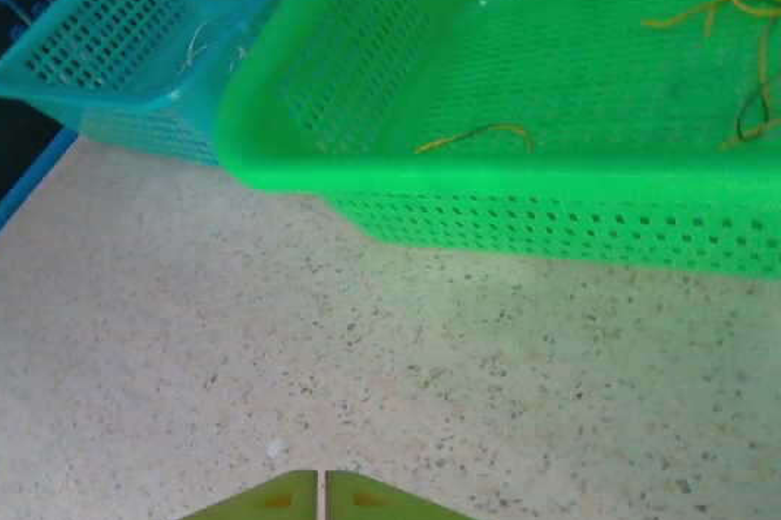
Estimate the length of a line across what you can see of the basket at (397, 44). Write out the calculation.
Physical size ≈ 23.0 cm
Edge pixels: (223, 104), (740, 104)
Apparent size = 740 - 223 = 517 px
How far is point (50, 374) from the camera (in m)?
0.401
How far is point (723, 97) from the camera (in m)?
0.250
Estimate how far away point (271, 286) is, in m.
0.338
